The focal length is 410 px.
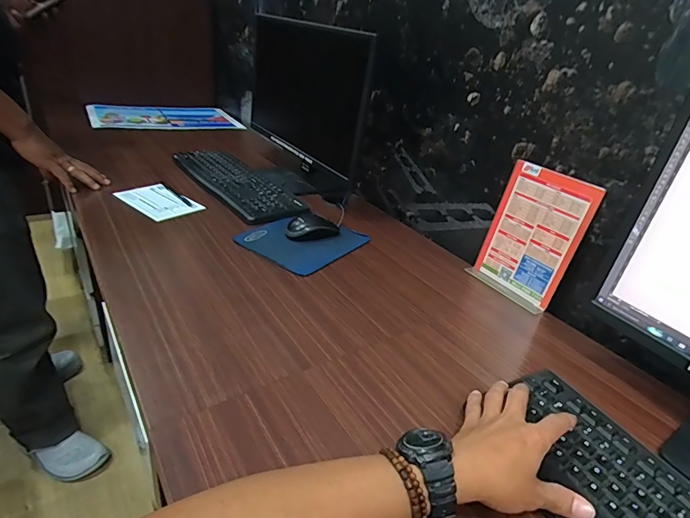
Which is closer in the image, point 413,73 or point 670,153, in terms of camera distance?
point 670,153

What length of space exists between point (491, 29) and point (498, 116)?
14.3 centimetres

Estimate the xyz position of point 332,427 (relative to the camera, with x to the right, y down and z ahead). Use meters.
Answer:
(-0.013, 0.175, 0.430)

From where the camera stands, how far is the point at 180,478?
0.37 meters

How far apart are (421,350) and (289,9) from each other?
109.7 cm

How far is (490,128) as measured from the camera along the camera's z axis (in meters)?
0.74

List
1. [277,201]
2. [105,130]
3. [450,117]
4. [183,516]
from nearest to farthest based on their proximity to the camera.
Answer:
[183,516] < [450,117] < [277,201] < [105,130]

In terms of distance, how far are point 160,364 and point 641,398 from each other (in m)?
0.61

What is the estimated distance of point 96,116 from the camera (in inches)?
56.40

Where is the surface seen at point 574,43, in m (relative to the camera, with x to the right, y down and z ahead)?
(0.335, -0.315, 0.605)

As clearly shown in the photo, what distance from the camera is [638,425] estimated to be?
492 mm

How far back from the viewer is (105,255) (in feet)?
2.31

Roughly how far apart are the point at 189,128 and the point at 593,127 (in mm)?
1319

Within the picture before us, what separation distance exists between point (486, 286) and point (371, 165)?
0.43 meters

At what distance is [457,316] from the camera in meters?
0.65

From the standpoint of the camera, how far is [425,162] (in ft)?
2.91

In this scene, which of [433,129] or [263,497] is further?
[433,129]

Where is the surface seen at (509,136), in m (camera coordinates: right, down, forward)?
(0.283, -0.211, 0.713)

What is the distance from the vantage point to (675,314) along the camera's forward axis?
0.47m

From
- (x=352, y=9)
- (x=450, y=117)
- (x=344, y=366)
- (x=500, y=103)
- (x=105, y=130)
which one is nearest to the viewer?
(x=344, y=366)

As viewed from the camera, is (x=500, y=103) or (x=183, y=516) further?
(x=500, y=103)

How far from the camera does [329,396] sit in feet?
1.53

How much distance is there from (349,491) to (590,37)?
657 millimetres
